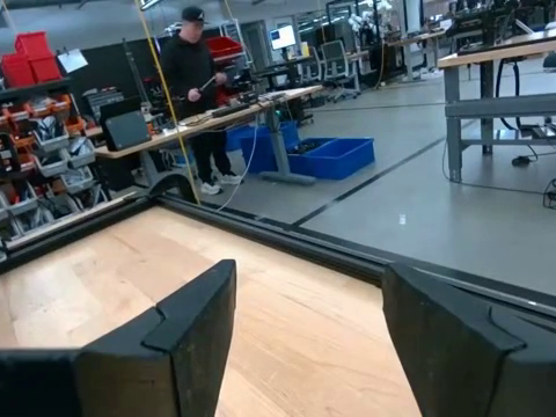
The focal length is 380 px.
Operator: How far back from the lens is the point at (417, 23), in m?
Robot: The point at (417, 23) sits 5.273m from the camera.
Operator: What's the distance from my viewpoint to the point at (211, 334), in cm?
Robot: The point at (211, 334) appears at a camera distance of 7.8cm.
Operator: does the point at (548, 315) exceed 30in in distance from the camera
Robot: no
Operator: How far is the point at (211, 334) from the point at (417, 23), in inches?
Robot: The Euclidean distance from the point at (211, 334) to the point at (417, 23) measures 242.0in.
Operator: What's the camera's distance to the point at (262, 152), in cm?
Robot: The point at (262, 152) appears at a camera distance of 367.2cm.
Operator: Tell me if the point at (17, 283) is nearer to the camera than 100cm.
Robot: yes
